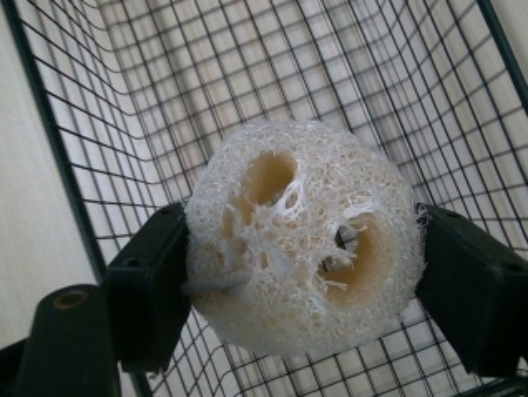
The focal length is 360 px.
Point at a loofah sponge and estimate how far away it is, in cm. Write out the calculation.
Location: (304, 266)
Opposite edges: (190, 238), (419, 238)
Size in the image = 419 - 190 = 229 px
True size ~ 5.0 cm
Depth = focal length * true size / size in the image = 360 * 5.0 / 229 = 7.9 cm
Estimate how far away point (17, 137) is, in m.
0.200
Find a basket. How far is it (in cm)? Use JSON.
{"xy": [155, 72], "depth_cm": 19.9}
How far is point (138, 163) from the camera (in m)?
0.196
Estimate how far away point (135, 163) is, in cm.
19.6
